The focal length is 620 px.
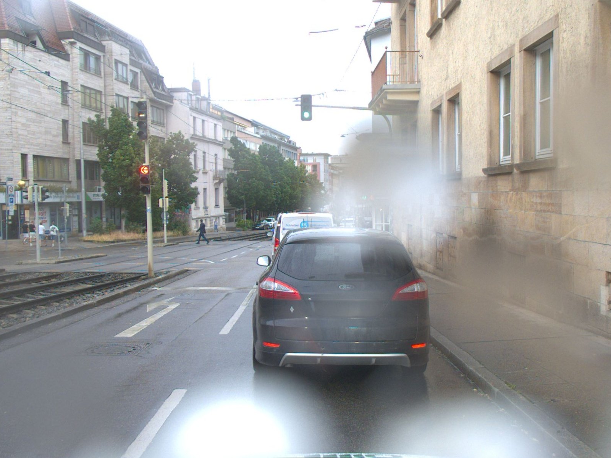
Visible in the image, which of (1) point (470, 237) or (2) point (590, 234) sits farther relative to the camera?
(1) point (470, 237)

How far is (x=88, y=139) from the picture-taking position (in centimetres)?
5641

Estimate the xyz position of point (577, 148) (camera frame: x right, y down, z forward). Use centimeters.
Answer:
(360, -101, 805)

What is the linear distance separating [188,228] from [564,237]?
5987 cm

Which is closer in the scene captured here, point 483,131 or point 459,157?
point 483,131

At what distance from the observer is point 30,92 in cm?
4874

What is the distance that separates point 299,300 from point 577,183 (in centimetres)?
467

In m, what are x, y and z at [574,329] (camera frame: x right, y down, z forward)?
(3.47, 1.24, 7.87)

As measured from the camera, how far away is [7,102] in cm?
4662

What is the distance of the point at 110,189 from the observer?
178ft

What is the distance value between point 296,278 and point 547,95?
630cm

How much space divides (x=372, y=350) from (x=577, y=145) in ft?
14.7

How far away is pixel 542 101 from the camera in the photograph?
386 inches

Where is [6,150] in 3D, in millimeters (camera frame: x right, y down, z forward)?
(-22465, -5659, 46881)

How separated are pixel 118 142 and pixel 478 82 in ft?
149

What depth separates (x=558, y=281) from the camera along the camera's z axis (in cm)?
879

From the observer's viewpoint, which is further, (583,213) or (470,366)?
(583,213)

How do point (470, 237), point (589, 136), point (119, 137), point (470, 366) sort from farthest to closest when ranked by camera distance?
point (119, 137) → point (470, 237) → point (589, 136) → point (470, 366)

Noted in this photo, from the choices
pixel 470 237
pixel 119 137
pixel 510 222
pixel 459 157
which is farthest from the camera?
pixel 119 137

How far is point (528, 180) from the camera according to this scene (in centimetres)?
988

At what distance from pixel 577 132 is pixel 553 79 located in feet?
4.87

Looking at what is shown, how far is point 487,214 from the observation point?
39.6 ft

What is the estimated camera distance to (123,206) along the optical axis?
179ft
